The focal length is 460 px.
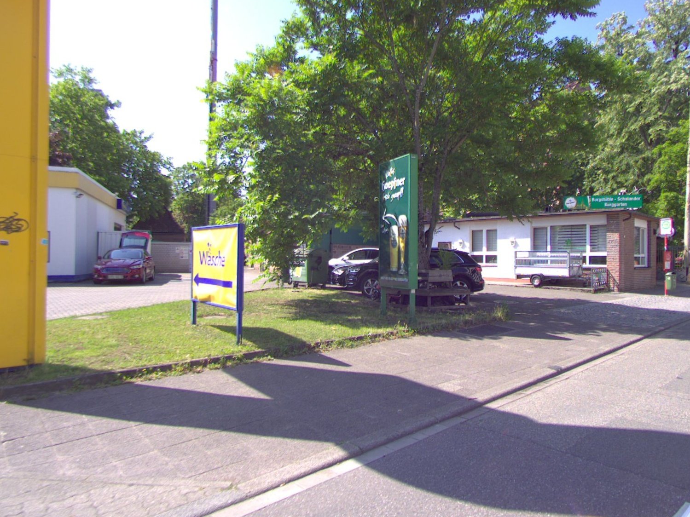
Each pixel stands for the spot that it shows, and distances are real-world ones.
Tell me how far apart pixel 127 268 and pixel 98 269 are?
1.00m

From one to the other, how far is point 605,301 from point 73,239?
66.4 feet

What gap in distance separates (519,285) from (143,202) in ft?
105

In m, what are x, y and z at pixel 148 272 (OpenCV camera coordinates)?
(-8.56, 0.59, 20.38)

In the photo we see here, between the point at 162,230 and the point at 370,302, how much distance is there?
122ft

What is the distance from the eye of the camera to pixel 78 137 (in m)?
37.5

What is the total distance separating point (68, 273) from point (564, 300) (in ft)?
61.9

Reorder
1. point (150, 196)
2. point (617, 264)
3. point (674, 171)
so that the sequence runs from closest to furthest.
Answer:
point (617, 264)
point (674, 171)
point (150, 196)

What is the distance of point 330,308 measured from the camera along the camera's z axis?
10538mm

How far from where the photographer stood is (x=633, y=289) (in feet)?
63.9

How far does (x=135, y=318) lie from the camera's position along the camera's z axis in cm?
840

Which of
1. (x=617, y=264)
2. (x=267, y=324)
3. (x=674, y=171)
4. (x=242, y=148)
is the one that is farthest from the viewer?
(x=674, y=171)

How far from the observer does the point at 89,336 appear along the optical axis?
691 centimetres

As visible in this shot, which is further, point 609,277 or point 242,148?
point 609,277

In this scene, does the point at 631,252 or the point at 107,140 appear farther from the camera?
the point at 107,140

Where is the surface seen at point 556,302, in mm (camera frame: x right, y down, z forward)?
(6636, 1329, 14125)

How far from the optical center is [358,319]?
8930 mm

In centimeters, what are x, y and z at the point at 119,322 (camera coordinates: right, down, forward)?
(-389, 106, 807)

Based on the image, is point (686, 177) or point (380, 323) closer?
point (380, 323)

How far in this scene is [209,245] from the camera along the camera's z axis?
739 cm

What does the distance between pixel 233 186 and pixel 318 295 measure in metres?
4.00

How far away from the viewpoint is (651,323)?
33.6 ft

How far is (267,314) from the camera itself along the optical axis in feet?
29.8
